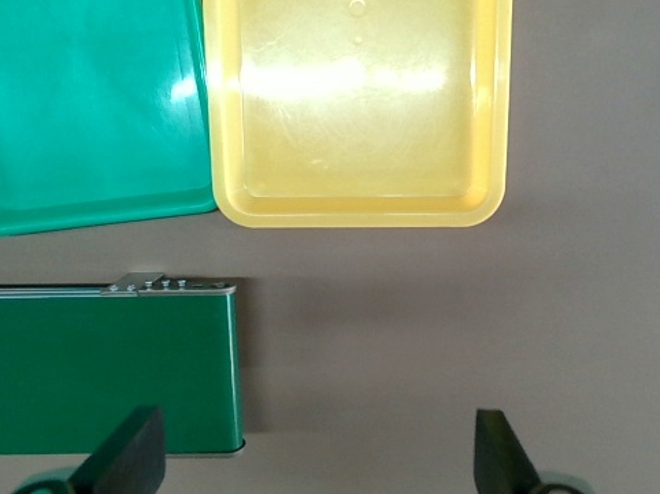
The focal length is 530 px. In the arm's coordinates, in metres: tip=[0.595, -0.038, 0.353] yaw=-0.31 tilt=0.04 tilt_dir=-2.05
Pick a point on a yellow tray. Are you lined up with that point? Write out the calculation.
Yellow tray: pixel (358, 65)
Where the gripper would land: (348, 236)
Gap right in the picture ≈ 0.012 m
Gap up in the picture ≈ 0.159 m
Picture right, in the arm's axes = (cos(yaw), sin(yaw)) = (cos(-0.31), sin(-0.31)) = (0.952, -0.305)
Picture up, in the arm's axes = (-sin(yaw), cos(yaw)) = (0.305, 0.952)
Move = gap right × picture right + gap up × picture up = 0.012 × (0.952, -0.305) + 0.159 × (0.305, 0.952) = (0.060, 0.148) m
Goal = tip + move = (0.595, -0.038) + (0.060, 0.148) = (0.655, 0.110) m
Distance to move = √(0.060² + 0.148²) = 0.160 m
Lined up (within 0.02 m)? 0.160 ≥ 0.02, so no
